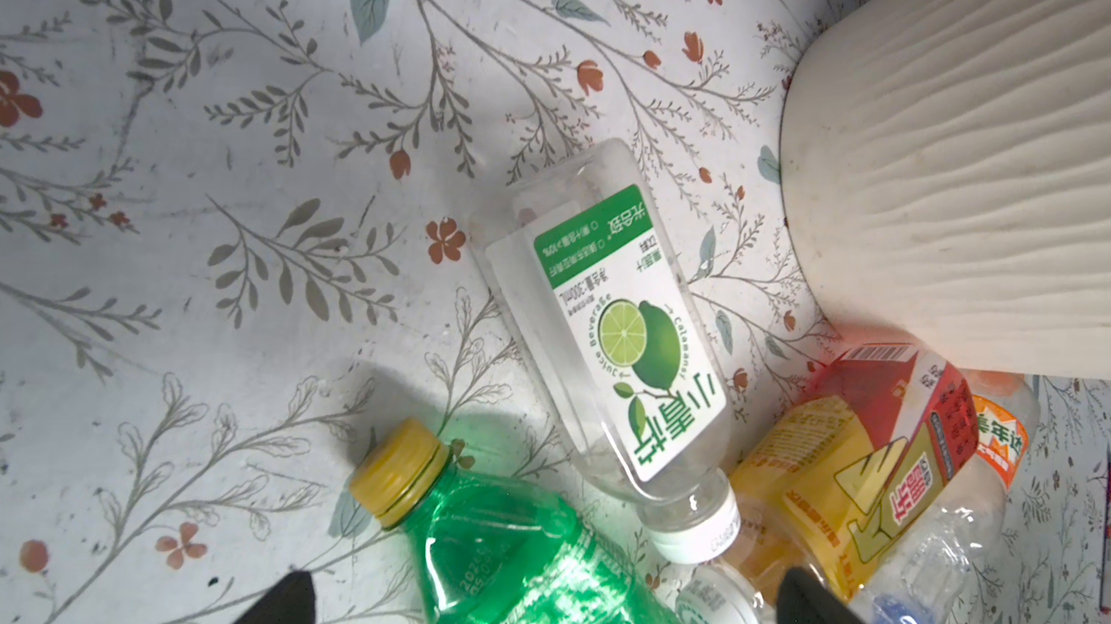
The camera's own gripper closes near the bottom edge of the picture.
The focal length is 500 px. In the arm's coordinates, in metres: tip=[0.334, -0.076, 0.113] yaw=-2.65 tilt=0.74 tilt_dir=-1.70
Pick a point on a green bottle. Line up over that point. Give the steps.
Green bottle: at (526, 608)
Where the gripper would land: (430, 513)
Gap right in the picture ≈ 0.030 m
Gap up in the picture ≈ -0.029 m
Picture right, in the arm's axes = (cos(yaw), sin(yaw)) = (cos(-2.65), sin(-2.65)) = (-0.882, -0.472)
Picture up, in the arm's axes = (-sin(yaw), cos(yaw)) = (0.472, -0.882)
Move = gap right * picture right + gap up * picture up = 0.030 * (-0.882, -0.472) + (-0.029) * (0.472, -0.882) = (-0.040, 0.011) m
Goal = tip + move = (0.334, -0.076) + (-0.040, 0.011) = (0.294, -0.065) m
Distance to move = sqrt((-0.040)^2 + 0.011^2) = 0.041 m
Lined up before the move (within 0.02 m)? 0.041 >= 0.02, so no
